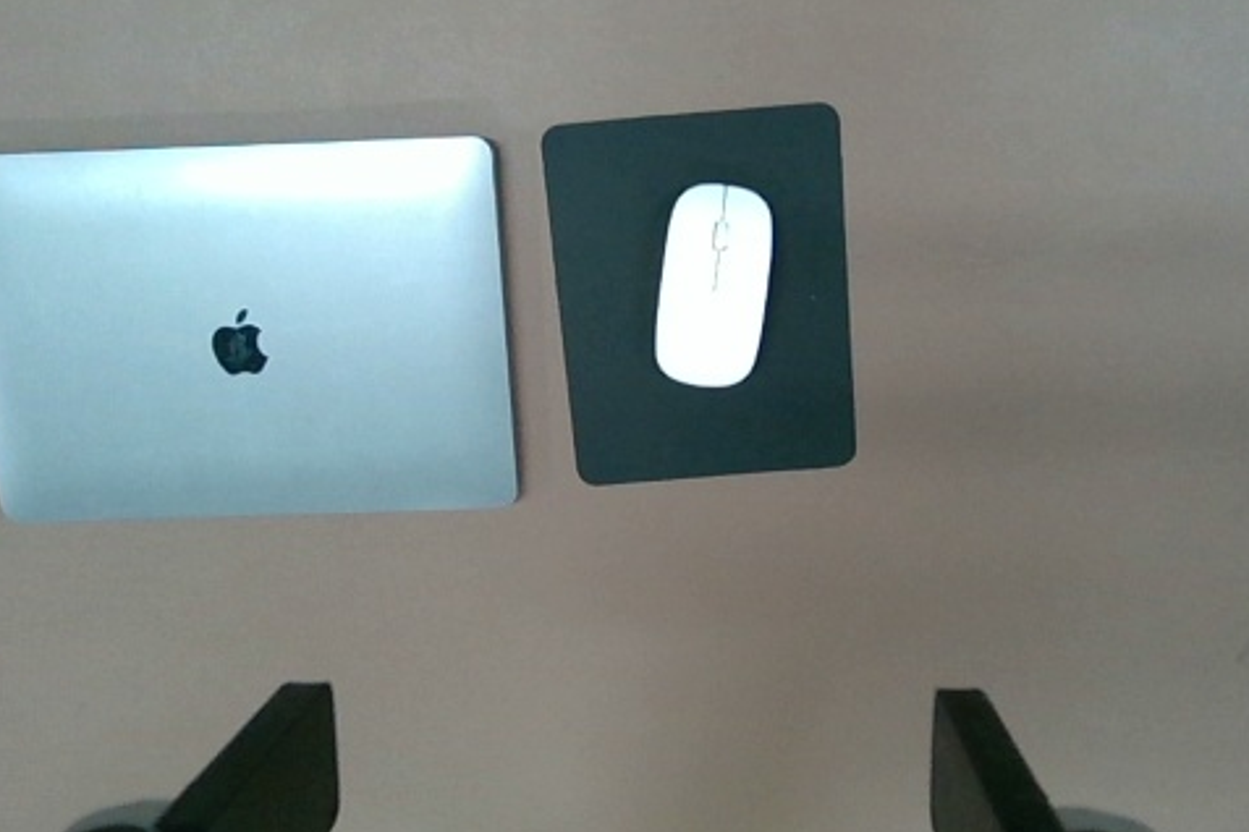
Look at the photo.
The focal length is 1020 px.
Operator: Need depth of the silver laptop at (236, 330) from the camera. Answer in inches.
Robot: 22.4 inches
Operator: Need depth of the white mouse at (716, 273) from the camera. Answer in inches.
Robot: 21.6 inches
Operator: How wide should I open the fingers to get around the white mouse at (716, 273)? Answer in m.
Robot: 0.057 metres
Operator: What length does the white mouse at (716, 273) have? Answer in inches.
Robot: 4.3 inches
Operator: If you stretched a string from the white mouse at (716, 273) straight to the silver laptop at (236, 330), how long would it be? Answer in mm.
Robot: 272 millimetres
